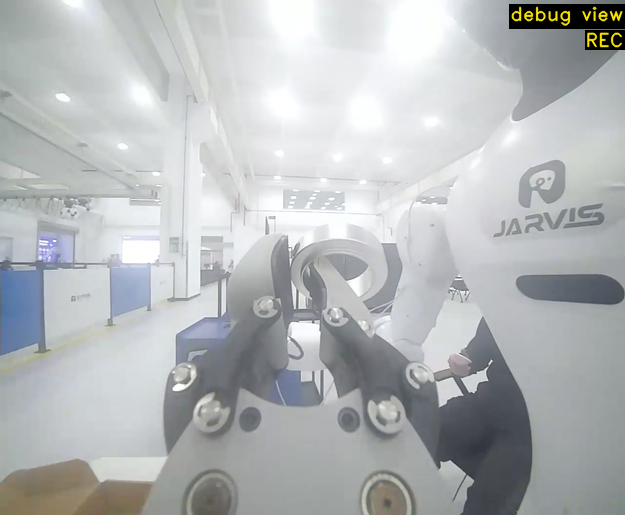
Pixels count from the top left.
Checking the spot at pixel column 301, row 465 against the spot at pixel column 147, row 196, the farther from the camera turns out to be the spot at pixel column 147, row 196.
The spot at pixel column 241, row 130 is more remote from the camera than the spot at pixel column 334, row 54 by 6.0 feet.
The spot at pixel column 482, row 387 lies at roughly 3.2 feet from the camera.
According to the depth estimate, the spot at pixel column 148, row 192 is 20.2 feet from the camera.
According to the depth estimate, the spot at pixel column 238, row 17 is 10.8 feet from the camera.
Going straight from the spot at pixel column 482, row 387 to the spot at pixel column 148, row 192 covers 24.7 feet.
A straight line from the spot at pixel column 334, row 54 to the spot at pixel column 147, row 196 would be 18.3 feet long.
